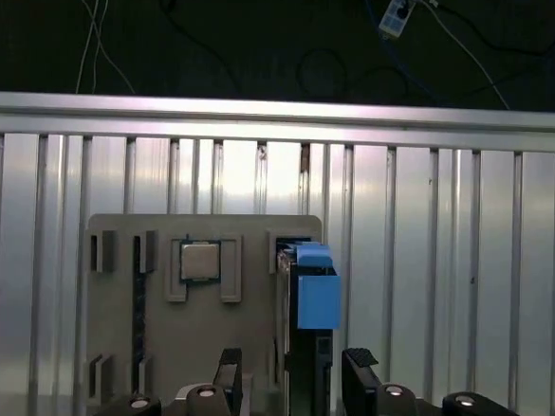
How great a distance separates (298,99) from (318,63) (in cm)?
13.1

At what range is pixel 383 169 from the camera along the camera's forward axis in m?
0.35

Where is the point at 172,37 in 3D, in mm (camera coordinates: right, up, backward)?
(-335, 544, -1202)

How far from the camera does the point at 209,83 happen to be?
1.20 m

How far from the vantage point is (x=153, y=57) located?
1.20 meters

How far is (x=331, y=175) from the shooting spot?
1.144 ft

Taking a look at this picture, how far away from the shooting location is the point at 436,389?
1.123 feet

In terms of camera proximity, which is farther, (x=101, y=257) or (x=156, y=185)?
(x=156, y=185)

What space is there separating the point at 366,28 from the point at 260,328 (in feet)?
3.81

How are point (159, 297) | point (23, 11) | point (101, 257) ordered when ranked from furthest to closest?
point (23, 11) → point (159, 297) → point (101, 257)

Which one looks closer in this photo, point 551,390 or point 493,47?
point 551,390

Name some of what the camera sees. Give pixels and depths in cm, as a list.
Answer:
- blue-framed silver disk (316,296): 18.3 cm
- grey slotted holder (207,338): 32.7 cm

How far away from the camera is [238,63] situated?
120.6 centimetres

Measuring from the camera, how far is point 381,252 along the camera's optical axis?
34.7 cm

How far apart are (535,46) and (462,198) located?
4.051ft

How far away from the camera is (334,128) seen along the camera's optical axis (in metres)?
0.35

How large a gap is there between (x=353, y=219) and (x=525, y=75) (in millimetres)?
1246

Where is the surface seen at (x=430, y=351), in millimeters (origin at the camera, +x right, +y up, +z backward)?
(141, -132, -344)
